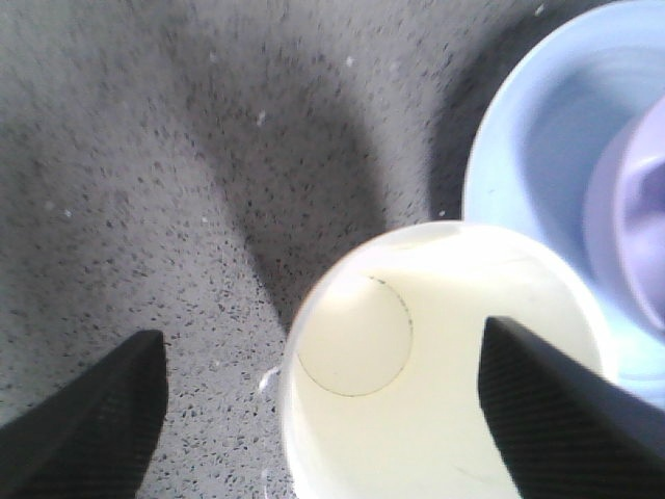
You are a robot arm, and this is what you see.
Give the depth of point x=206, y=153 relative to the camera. approximately 25.2 centimetres
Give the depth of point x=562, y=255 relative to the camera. approximately 26.1 centimetres
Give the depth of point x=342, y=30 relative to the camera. approximately 26.5 centimetres
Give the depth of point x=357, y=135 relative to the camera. approximately 26.2 centimetres
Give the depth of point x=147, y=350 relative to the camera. approximately 10.6 centimetres
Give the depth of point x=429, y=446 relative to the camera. approximately 18.5 centimetres
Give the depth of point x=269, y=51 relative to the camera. approximately 26.0 centimetres
